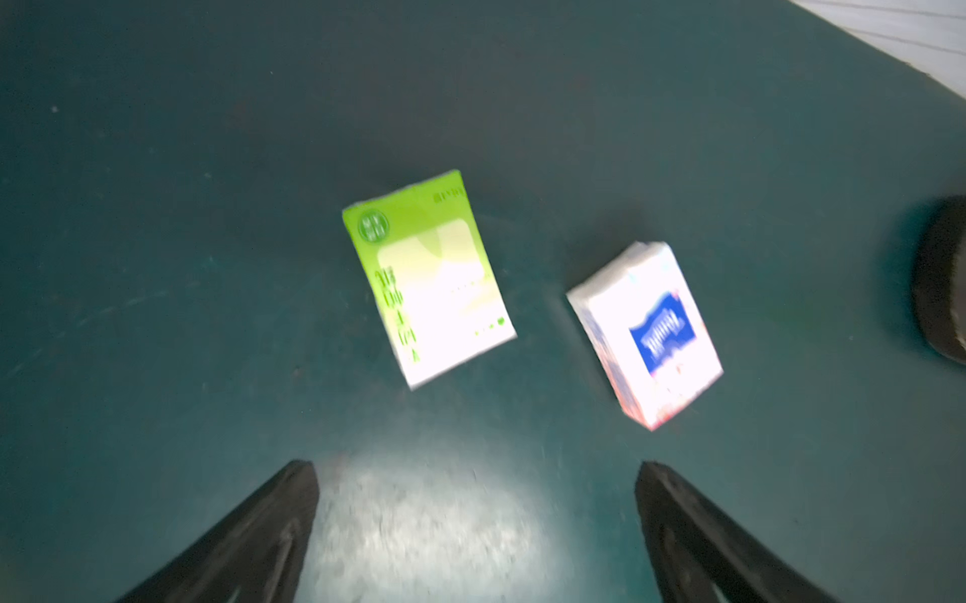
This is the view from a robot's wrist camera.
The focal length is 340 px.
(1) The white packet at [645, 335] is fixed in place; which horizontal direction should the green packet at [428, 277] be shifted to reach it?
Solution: Right
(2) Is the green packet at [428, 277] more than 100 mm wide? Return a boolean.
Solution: False
